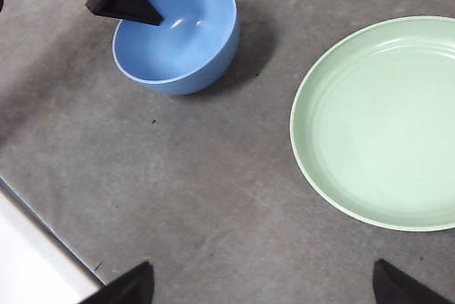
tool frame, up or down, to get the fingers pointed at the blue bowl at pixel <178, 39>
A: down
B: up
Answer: B
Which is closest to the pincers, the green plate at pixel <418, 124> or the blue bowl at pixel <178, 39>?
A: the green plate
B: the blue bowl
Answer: A
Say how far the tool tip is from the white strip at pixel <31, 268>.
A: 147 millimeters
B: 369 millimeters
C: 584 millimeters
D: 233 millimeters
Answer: B
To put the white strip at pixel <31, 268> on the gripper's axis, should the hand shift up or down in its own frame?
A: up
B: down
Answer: B
